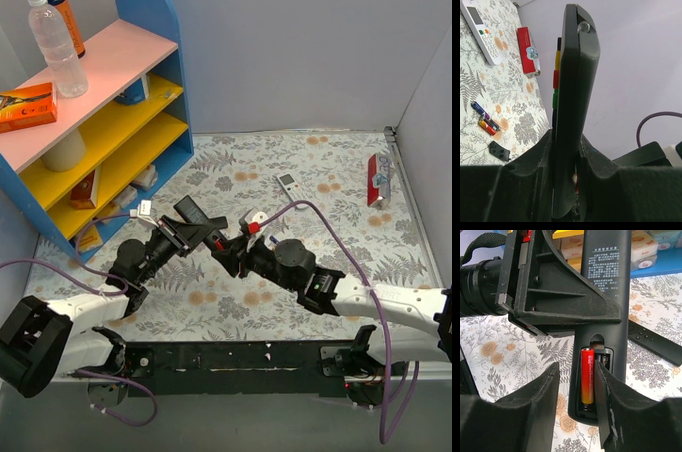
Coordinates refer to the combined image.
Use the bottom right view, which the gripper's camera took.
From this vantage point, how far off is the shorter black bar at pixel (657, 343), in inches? 13.3
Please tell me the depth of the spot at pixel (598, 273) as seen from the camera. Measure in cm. 16.1
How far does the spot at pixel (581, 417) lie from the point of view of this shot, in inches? 5.5
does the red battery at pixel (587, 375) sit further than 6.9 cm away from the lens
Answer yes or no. yes
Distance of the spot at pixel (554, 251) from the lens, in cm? 16.1
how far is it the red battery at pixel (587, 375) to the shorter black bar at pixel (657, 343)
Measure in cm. 25.0
